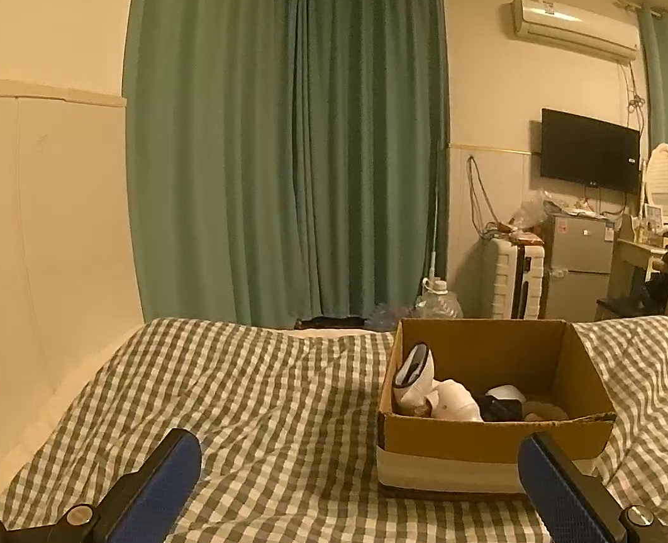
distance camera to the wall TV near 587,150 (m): 1.901
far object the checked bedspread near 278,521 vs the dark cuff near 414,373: dark cuff
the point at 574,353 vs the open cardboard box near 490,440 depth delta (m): 0.112
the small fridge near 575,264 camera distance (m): 1.785
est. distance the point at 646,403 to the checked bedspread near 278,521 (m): 0.463
